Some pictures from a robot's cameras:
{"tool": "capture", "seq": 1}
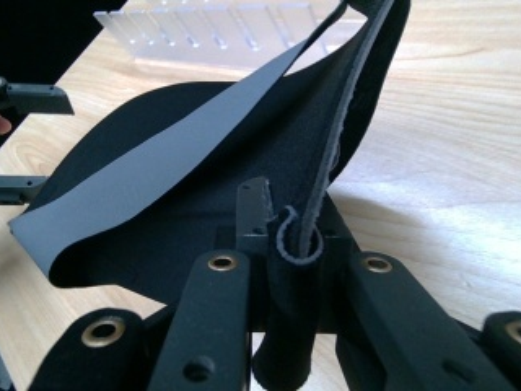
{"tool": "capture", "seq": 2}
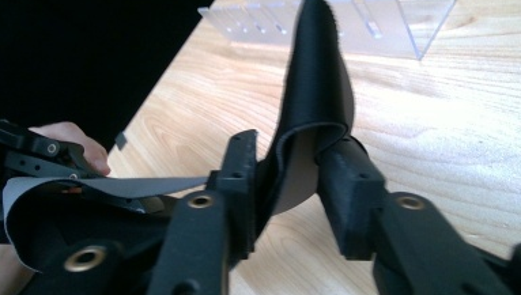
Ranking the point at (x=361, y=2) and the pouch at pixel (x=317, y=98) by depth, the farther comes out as the point at (x=361, y=2).
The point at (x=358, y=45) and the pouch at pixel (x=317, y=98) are 21 cm apart.
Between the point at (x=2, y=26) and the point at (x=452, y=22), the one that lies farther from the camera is the point at (x=2, y=26).
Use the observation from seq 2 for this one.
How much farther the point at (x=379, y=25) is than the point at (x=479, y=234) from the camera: 6 cm.
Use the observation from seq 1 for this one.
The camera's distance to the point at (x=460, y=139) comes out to 20 cm.
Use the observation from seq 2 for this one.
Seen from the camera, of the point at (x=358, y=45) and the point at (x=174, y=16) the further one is the point at (x=174, y=16).
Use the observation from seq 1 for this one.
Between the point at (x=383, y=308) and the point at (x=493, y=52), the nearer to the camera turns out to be the point at (x=383, y=308).
